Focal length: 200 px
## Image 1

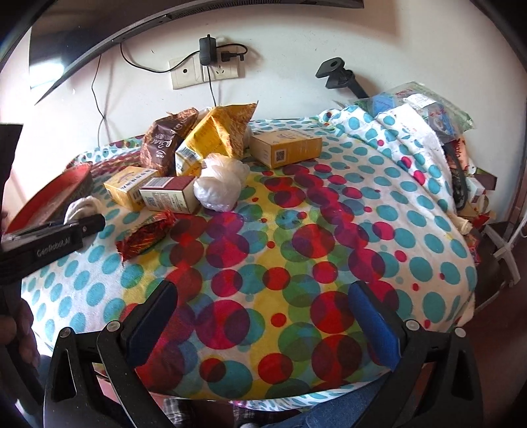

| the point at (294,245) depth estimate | 15 cm |
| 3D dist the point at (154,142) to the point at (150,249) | 19 cm |
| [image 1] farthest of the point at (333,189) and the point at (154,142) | The point at (154,142) |
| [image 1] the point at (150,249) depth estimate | 16 cm |
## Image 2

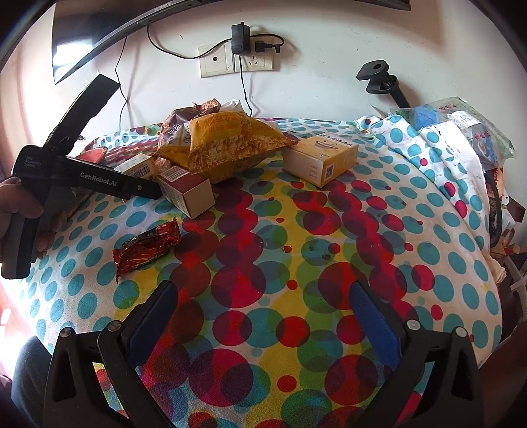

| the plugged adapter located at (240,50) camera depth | 29 cm |
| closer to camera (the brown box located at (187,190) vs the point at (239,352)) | The point at (239,352) |
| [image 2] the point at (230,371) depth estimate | 8 cm |
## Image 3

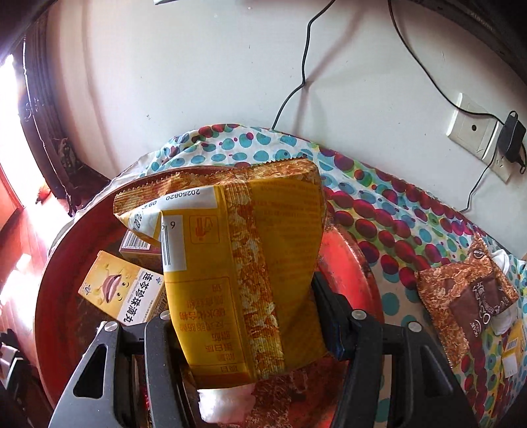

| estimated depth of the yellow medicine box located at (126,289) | 13 cm |
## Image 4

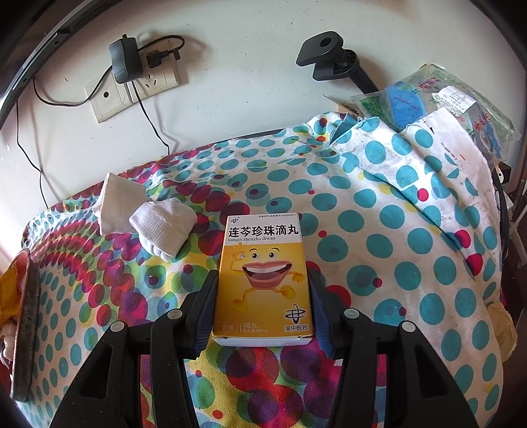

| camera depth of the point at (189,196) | 22 cm |
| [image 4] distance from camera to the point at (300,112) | 31 cm |
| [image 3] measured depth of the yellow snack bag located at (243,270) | 7 cm |
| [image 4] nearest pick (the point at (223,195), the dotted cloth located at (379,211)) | The dotted cloth located at (379,211) |
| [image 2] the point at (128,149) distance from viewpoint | 37 cm |
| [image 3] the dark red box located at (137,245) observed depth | 16 cm |
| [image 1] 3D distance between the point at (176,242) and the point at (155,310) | 9 cm |
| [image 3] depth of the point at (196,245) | 7 cm |
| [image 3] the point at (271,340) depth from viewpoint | 7 cm |
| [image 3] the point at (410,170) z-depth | 28 cm |
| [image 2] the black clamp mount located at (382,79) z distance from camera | 27 cm |
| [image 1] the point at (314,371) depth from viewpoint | 9 cm |
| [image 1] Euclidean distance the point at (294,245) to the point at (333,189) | 9 cm |
